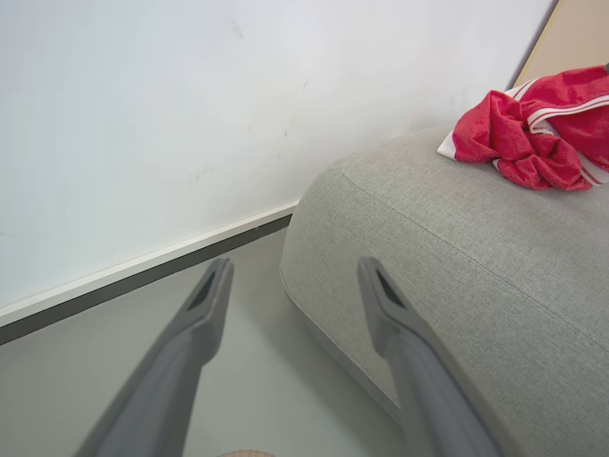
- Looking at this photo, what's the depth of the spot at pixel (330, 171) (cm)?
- 43cm
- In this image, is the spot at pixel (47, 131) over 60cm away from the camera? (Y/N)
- N
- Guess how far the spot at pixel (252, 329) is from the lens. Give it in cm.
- 56cm
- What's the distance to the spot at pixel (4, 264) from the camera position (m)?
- 0.39m
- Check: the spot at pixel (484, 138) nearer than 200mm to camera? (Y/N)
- N
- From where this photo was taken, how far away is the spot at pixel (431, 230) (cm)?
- 34cm
